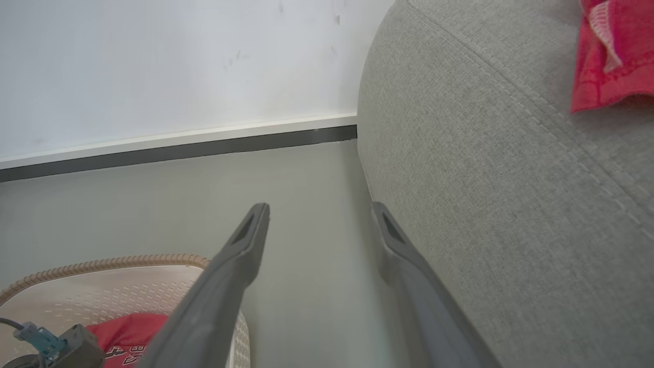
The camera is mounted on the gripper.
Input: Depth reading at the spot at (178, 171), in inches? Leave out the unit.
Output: 21.4
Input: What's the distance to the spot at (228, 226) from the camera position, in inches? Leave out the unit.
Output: 17.9
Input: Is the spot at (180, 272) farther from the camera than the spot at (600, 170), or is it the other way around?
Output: spot at (180, 272)
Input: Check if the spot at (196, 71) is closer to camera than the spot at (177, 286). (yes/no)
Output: no
